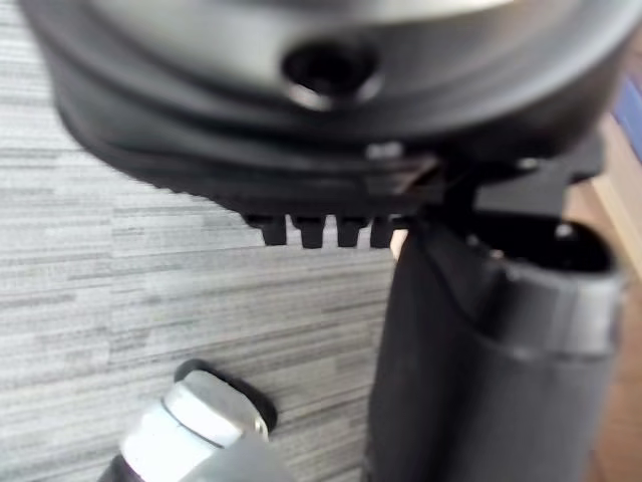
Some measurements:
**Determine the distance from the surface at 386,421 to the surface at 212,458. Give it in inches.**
About 7.3 in.

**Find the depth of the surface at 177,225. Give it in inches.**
It's about 23.3 in away.

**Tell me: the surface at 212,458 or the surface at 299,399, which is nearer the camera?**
I'd say the surface at 212,458.

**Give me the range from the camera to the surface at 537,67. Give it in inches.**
Somewhere near 1.7 in.

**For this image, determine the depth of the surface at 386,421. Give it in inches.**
It's about 2.9 in away.

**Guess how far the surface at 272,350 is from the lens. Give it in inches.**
Roughly 22.7 in.

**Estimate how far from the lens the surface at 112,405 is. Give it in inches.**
That's 18.6 in.

